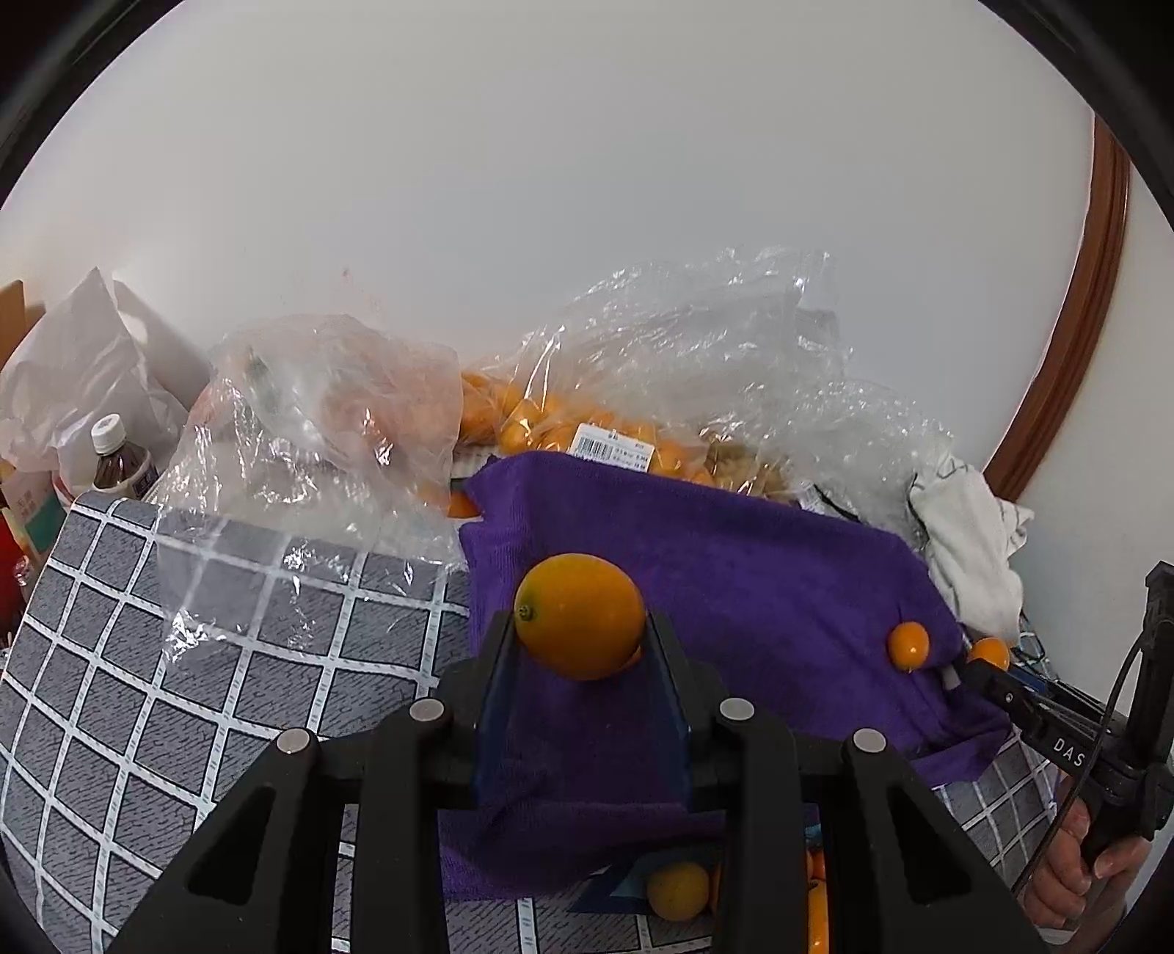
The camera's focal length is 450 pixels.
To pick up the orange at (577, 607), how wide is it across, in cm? 3.4 centimetres
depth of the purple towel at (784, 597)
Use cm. 27.7 centimetres
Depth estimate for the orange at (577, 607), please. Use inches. 4.2 inches
